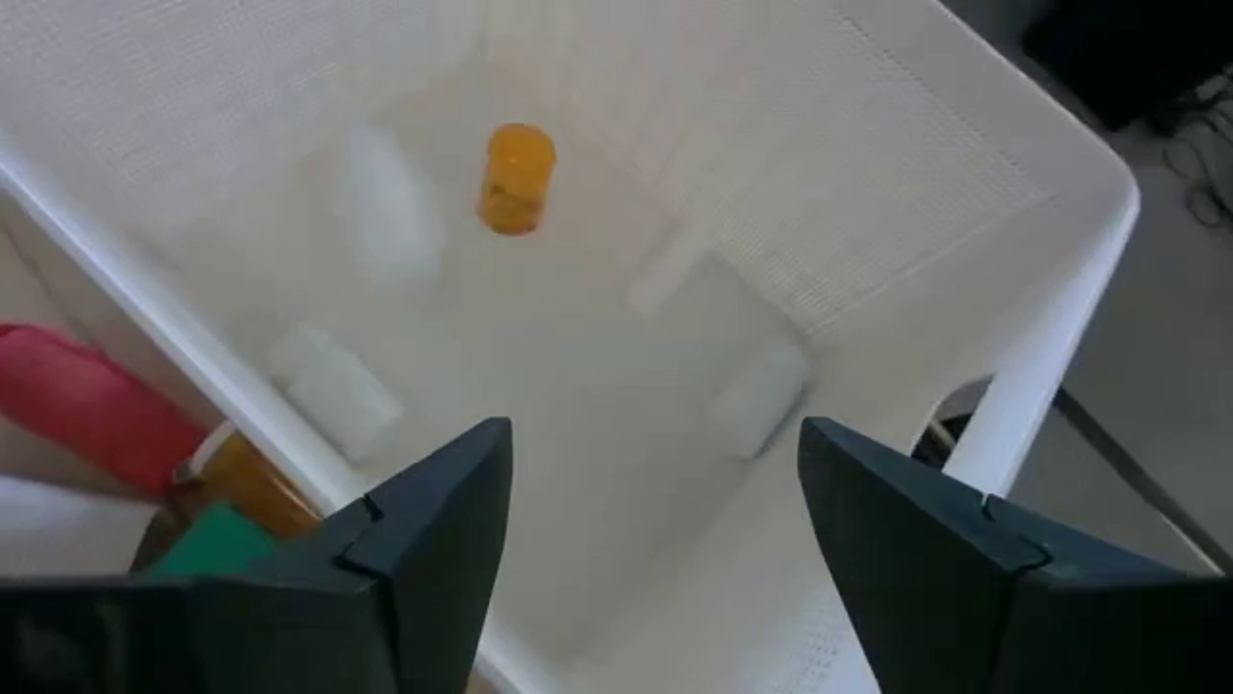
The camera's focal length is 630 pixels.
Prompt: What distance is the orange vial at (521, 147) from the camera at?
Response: 35.3 cm

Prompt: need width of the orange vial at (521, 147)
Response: 3.6 cm

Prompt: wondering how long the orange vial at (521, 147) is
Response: 6.7 cm

